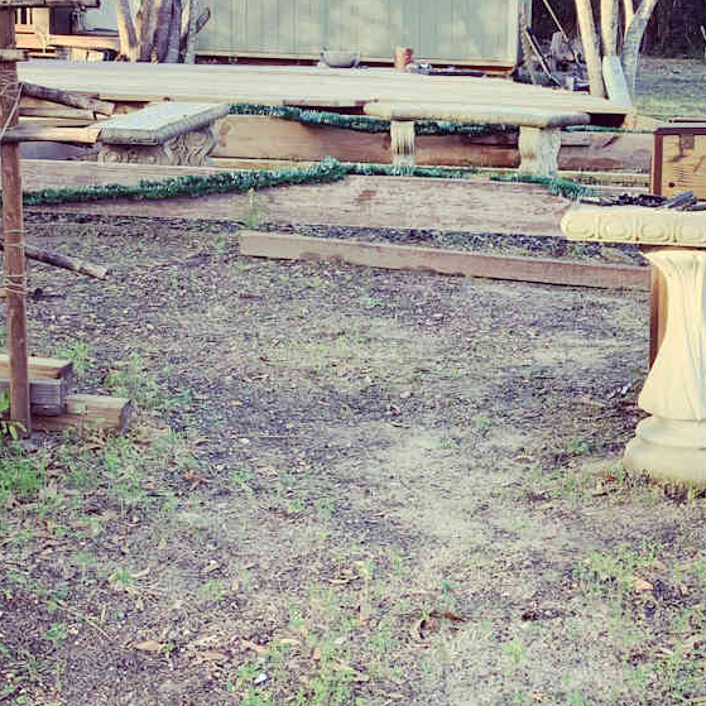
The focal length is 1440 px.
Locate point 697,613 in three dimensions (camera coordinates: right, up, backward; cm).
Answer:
(91, -69, -374)

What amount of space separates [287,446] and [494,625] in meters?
1.60

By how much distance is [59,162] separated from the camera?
9.68 meters

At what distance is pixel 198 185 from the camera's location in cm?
933

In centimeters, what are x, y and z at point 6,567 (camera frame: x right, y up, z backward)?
(-94, -59, -406)

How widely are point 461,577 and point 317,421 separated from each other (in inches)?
61.2

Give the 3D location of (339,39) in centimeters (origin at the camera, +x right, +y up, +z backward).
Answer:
(-16, 407, -1877)

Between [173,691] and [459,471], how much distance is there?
1.71m

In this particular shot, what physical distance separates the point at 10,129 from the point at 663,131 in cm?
232

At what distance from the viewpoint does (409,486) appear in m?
4.75

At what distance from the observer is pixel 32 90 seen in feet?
17.8

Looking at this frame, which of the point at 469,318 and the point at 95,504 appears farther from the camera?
the point at 469,318

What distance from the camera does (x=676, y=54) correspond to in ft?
95.3

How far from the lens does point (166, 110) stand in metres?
10.1

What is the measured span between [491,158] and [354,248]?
272 centimetres

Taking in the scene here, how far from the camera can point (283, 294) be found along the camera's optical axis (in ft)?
24.6

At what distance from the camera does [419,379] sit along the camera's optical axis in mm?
6005

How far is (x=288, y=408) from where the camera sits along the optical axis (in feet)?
18.4

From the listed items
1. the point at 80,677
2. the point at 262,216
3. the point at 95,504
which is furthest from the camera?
the point at 262,216

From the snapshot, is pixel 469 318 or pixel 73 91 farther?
pixel 73 91

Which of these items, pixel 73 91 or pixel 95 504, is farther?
pixel 73 91

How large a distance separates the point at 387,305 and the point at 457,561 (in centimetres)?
328

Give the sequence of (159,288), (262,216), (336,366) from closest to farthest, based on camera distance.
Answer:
(336,366) < (159,288) < (262,216)
